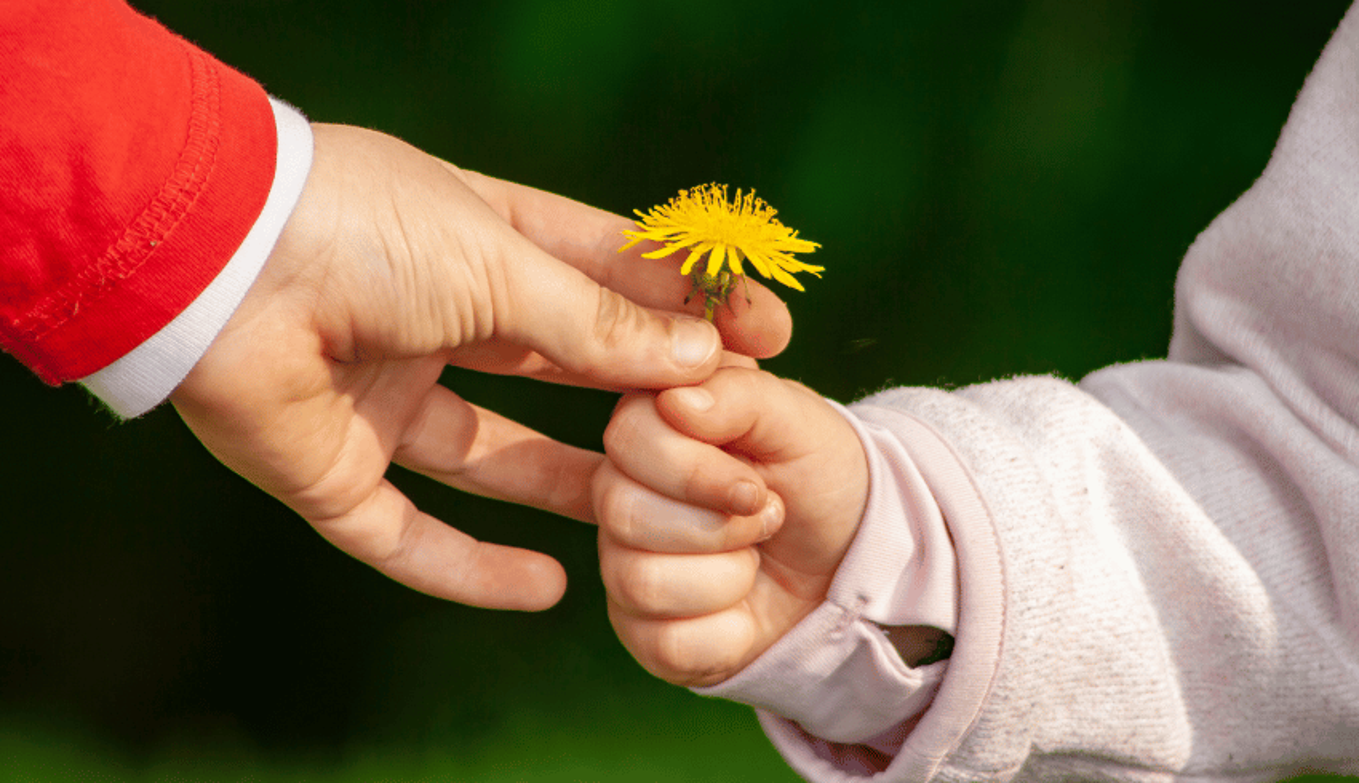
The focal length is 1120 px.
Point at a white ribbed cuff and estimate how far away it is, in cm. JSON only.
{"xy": [221, 293], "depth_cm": 22.5}
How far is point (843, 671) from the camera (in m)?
0.262
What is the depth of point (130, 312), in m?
0.219
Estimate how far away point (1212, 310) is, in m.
0.285
